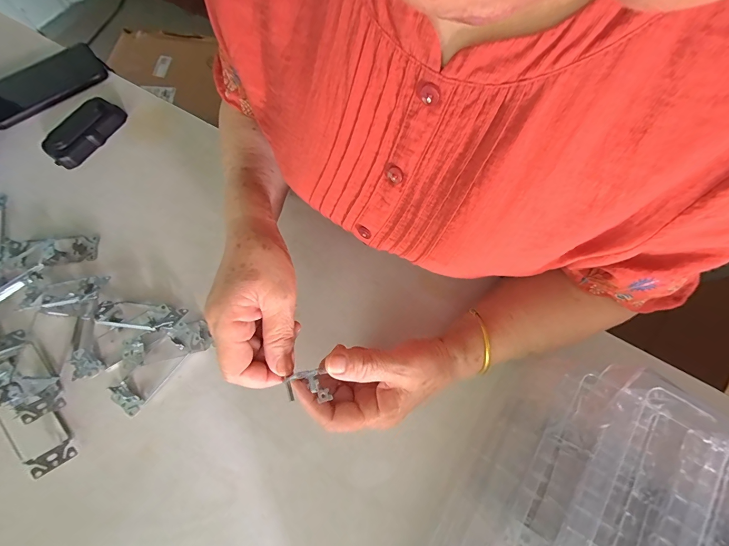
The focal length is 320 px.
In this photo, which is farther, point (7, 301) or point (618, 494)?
point (7, 301)

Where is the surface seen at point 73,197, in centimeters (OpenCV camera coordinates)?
(-38.5, -10.0, 42.4)

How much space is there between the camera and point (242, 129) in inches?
13.63

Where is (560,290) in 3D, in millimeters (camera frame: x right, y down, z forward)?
(195, 18, 318)

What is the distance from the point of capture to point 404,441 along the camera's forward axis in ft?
1.093

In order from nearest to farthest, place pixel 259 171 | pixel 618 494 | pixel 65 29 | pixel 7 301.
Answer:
pixel 618 494 → pixel 259 171 → pixel 7 301 → pixel 65 29

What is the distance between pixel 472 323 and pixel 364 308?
12.5 cm

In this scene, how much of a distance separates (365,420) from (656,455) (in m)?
0.208

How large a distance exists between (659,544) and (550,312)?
0.569 ft

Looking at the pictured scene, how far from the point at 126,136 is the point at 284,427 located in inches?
17.84

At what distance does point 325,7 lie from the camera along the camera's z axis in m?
0.193

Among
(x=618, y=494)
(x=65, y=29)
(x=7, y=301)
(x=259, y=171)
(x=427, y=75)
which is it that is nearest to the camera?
(x=427, y=75)

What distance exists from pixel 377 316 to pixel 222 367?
0.187m

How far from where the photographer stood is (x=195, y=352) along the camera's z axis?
1.175 feet

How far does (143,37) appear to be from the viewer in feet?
3.108

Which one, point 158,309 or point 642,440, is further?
point 158,309

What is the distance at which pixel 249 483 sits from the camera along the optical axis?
1.062ft

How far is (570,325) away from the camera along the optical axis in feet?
1.024

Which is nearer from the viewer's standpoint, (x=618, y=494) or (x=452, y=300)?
(x=618, y=494)

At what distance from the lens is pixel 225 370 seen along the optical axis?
24.3 centimetres

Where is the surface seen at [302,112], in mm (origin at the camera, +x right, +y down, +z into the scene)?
(-45, -118, 235)

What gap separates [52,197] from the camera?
16.69 inches

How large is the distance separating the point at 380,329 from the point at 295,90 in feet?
0.837
